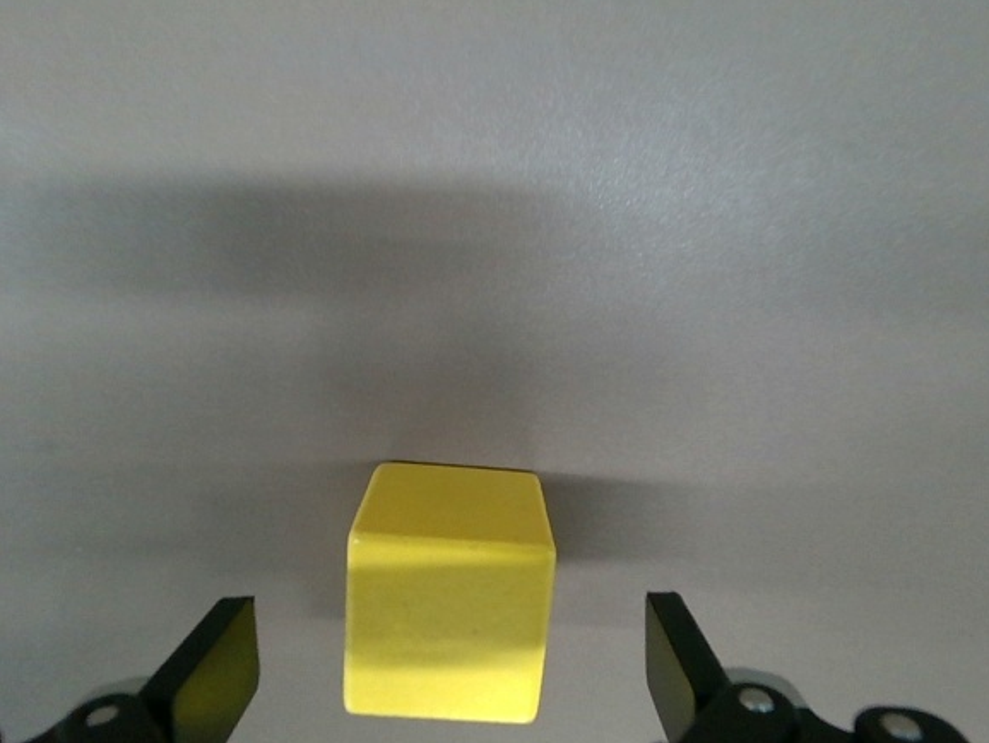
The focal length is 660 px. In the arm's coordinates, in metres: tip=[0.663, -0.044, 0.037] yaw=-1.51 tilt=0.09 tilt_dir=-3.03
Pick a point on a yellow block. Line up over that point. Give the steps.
Yellow block: at (450, 613)
Going straight down, the gripper lands at: (451, 606)
Gap right in the image ~ 0.000 m
Gap up in the image ~ 0.000 m
Image right, in the arm's axes = (cos(yaw), sin(yaw)) = (cos(-1.51), sin(-1.51)) = (0.061, -0.998)
Image up, in the arm's axes = (-sin(yaw), cos(yaw)) = (0.998, 0.061)
Move = gap right * image right + gap up * image up = 0.000 * (0.061, -0.998) + 0.000 * (0.998, 0.061) = (0.000, 0.000) m
New position = tip + move = (0.663, -0.044) + (0.000, 0.000) = (0.663, -0.044) m
Distance to move = sqrt(0.000**2 + 0.000**2) = 0.000 m
Lined up already (within 0.02 m)? 0.000 < 0.02, so yes
